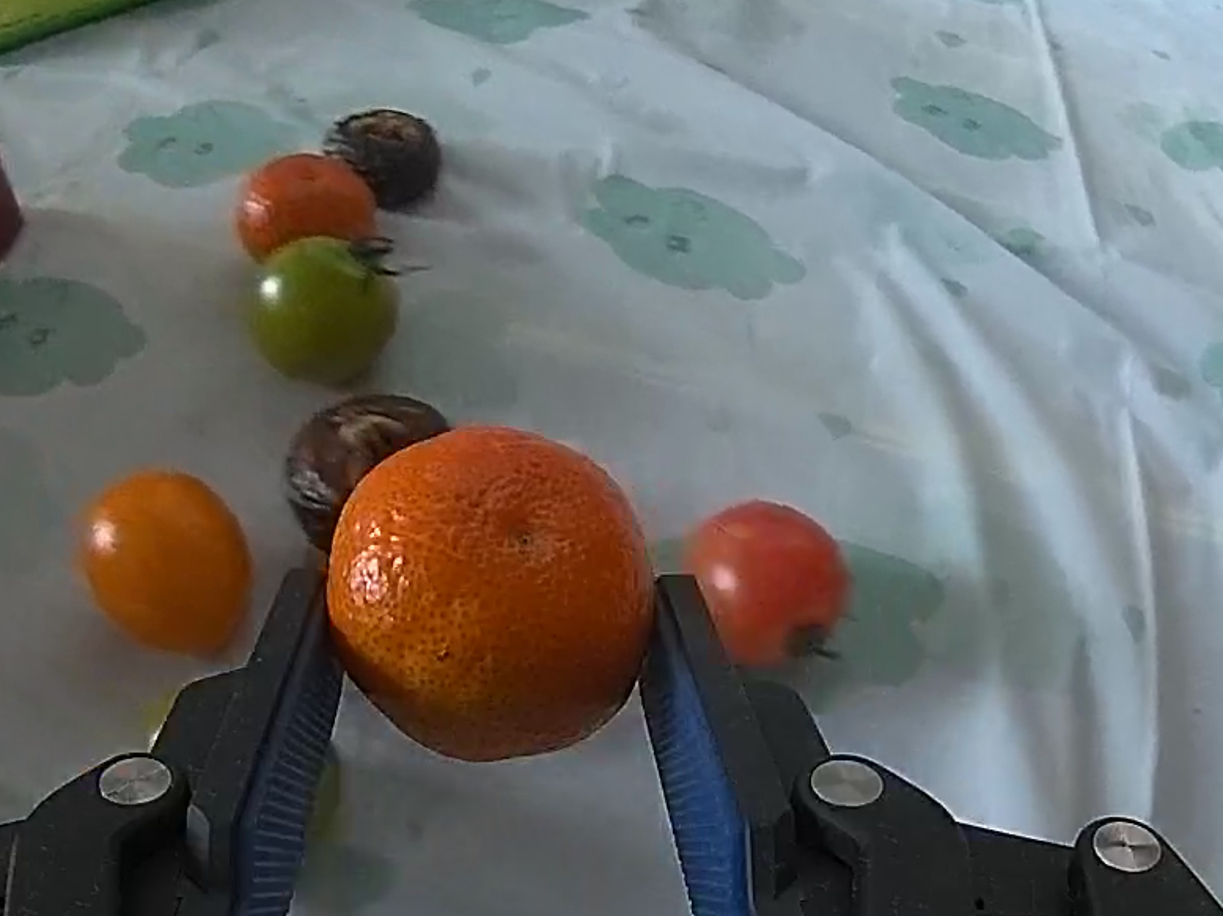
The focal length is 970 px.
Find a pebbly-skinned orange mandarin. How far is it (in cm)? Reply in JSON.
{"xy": [491, 591], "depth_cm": 10.0}
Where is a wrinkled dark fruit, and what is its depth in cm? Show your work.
Location: (384, 151)
Endpoints: (352, 113), (431, 192)
Size in pixels = √((431 - 352)² + (192 - 113)²) = 112 px
Actual size ≈ 3.4 cm
Depth = focal length · actual size / size in pixels = 970 · 3.4 / 112 = 29.4 cm
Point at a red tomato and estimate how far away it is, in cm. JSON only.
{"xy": [769, 580], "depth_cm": 17.2}
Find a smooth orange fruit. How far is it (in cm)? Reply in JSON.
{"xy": [164, 560], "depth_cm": 17.7}
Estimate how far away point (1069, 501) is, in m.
0.204
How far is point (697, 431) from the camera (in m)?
0.229
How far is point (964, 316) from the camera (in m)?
0.247
